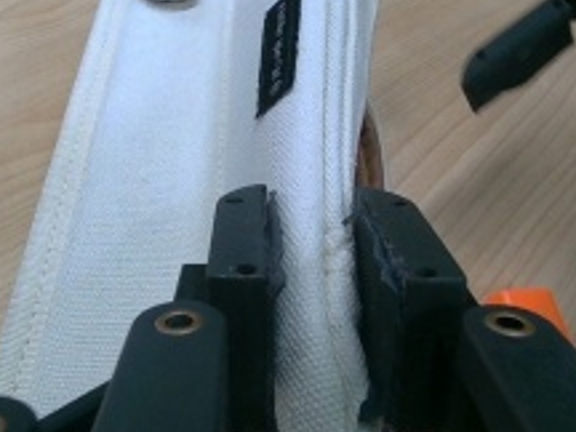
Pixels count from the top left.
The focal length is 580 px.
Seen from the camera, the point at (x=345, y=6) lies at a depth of 163 mm.
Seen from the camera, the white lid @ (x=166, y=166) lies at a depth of 197 mm.
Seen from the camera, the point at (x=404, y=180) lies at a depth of 241 mm.
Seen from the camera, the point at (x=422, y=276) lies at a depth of 83 mm.
